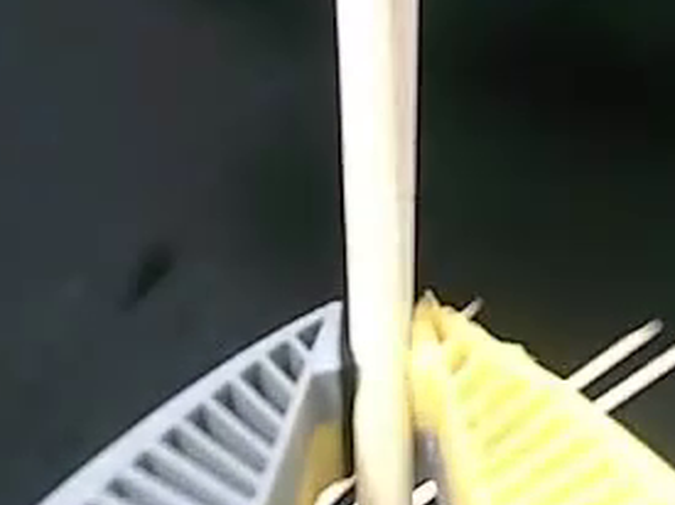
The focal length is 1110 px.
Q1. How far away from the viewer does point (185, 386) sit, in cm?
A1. It's about 42.8 cm away.

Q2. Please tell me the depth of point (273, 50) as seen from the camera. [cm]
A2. I'd say 53.9 cm.

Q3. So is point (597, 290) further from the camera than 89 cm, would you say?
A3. No.

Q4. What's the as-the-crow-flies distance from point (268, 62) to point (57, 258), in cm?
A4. It comes to 14.3 cm.

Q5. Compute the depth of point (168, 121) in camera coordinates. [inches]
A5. Close to 20.0 in.

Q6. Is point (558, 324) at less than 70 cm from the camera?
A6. Yes.

